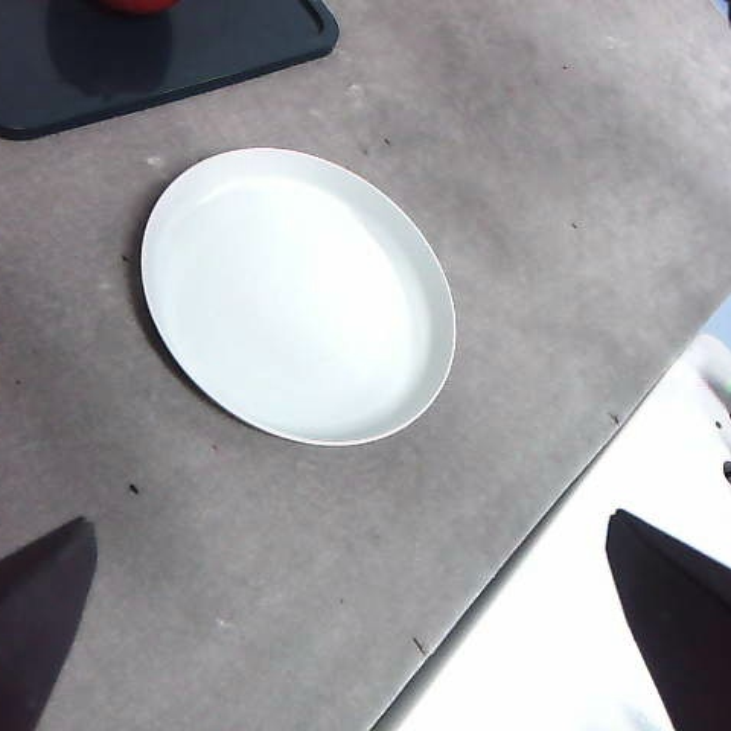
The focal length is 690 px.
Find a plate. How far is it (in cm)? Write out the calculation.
Location: (299, 294)
Edges: (166, 187), (428, 406)
Size in pixels = √((428 − 166)² + (406 − 187)²) = 341 px
Actual size ≈ 18.8 cm
Depth = focal length × actual size / size in pixels = 690 × 18.8 / 341 = 38.0 cm
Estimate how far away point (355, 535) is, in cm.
35.6
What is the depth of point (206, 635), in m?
0.306
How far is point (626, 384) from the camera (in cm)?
49.6
